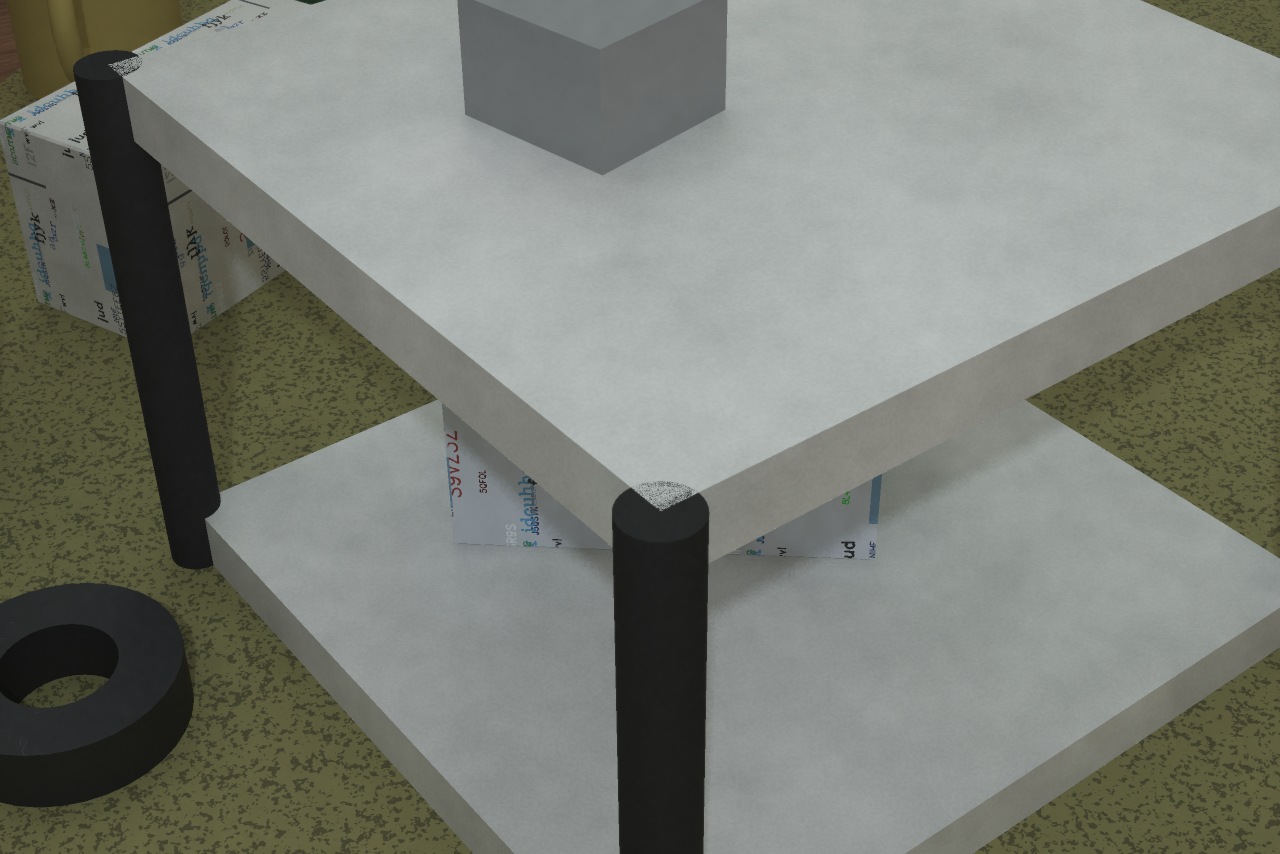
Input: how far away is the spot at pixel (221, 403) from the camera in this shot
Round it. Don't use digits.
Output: sixty-three centimetres
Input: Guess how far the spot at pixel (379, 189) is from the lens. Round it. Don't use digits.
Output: forty-three centimetres
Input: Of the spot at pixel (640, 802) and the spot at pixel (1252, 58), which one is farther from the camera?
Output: the spot at pixel (1252, 58)
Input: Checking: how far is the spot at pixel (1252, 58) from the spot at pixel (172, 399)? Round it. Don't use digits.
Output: thirty centimetres
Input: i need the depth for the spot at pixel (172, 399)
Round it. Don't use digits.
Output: fifty-three centimetres
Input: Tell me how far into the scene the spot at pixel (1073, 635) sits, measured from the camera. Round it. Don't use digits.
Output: fifty-one centimetres
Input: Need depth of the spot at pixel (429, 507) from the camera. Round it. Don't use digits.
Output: fifty-six centimetres
